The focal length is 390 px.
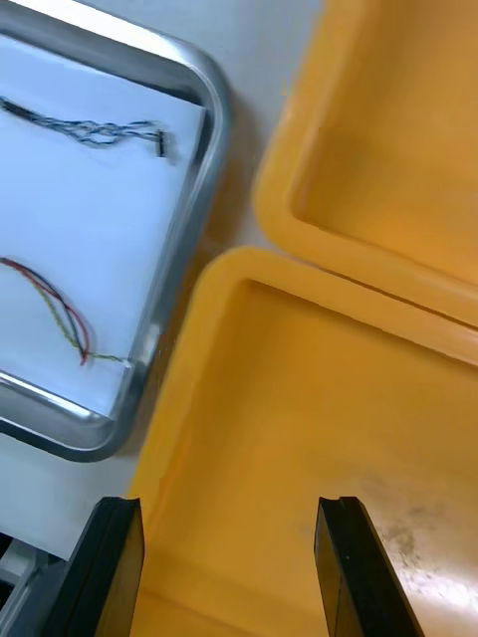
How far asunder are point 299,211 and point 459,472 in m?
0.199

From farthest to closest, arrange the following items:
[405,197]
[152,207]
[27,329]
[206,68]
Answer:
[27,329], [152,207], [405,197], [206,68]

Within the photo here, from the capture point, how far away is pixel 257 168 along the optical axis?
0.234 m

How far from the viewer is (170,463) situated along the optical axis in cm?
21.5

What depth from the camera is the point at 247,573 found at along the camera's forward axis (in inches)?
11.55

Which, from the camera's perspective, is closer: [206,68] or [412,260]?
[206,68]

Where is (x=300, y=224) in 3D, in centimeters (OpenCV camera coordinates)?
(3.1, -4.1, 17.3)

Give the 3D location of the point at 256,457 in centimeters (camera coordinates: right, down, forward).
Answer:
(1.8, 9.6, 27.2)

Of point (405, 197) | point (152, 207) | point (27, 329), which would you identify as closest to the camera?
point (405, 197)

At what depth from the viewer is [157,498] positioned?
218 millimetres

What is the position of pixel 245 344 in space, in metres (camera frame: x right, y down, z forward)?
(0.010, 0.017, 0.256)

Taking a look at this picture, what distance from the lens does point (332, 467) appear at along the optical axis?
0.873ft

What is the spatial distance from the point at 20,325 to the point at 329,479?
0.239 metres

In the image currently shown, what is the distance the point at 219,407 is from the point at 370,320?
128mm

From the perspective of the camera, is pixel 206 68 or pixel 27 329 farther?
pixel 27 329

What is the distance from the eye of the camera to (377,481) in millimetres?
264

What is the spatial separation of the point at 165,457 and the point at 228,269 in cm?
10.6

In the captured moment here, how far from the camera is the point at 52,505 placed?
0.306 meters

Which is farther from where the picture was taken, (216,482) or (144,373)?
(216,482)

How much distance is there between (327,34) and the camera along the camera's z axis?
156 millimetres

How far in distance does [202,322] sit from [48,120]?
16.7 centimetres

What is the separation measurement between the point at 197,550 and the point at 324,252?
0.809ft

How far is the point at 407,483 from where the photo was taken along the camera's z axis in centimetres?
26.2
